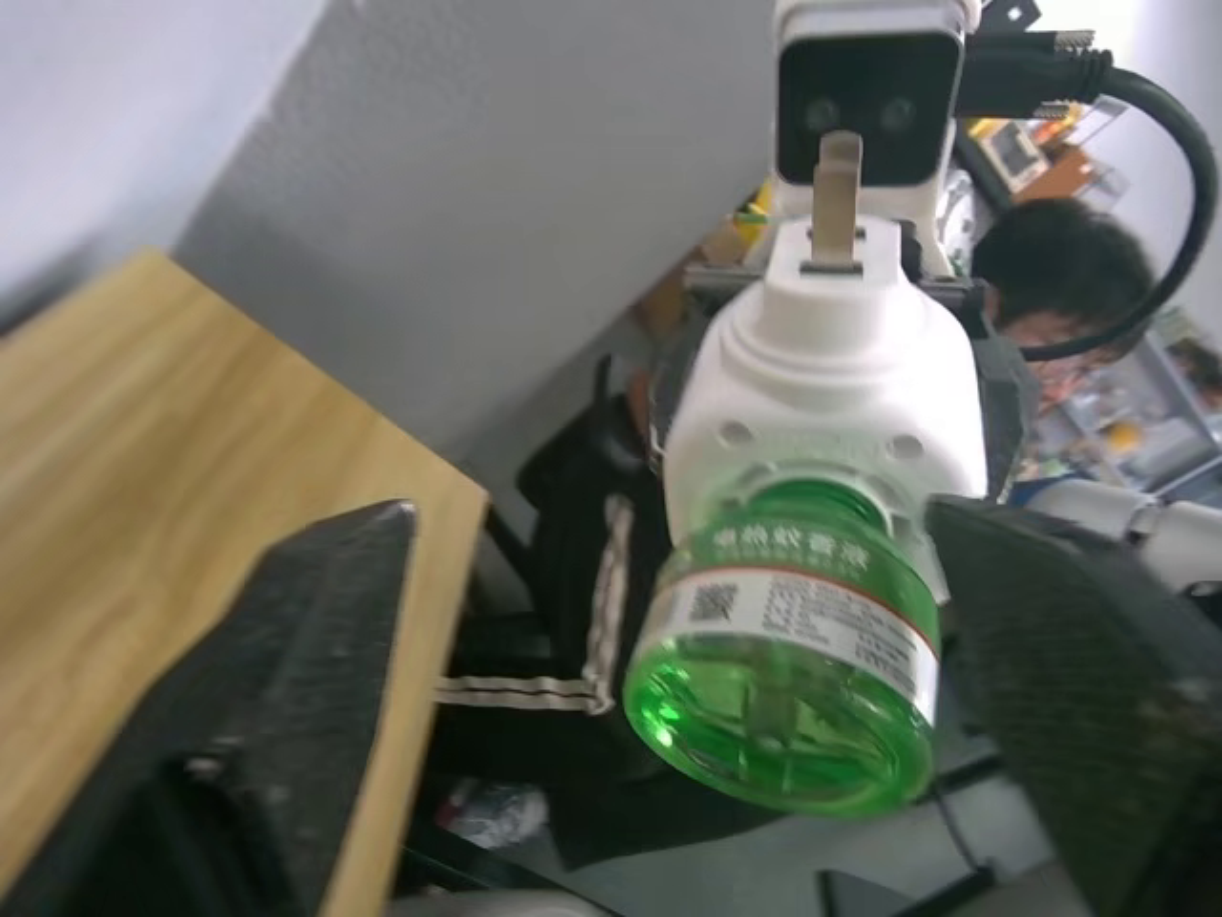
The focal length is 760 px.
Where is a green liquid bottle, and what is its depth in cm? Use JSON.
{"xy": [783, 677], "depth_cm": 9.7}
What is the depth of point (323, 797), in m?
0.071
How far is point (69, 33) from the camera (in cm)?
27.8
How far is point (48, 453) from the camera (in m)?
0.369
